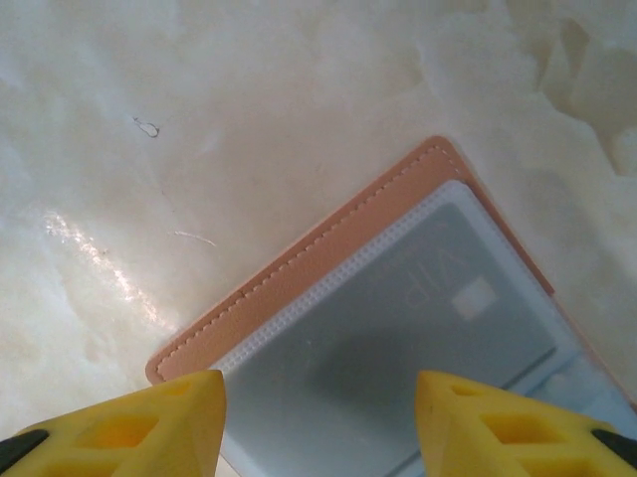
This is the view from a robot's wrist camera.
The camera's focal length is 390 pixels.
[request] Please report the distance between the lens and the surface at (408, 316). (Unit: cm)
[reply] 10.5
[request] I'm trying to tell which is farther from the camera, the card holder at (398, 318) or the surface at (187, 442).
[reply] card holder at (398, 318)
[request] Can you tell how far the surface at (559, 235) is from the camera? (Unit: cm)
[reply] 11.4
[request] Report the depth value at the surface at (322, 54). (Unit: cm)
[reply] 10.7
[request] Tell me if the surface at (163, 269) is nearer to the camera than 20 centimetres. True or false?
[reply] True.
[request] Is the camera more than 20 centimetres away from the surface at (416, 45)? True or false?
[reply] False.
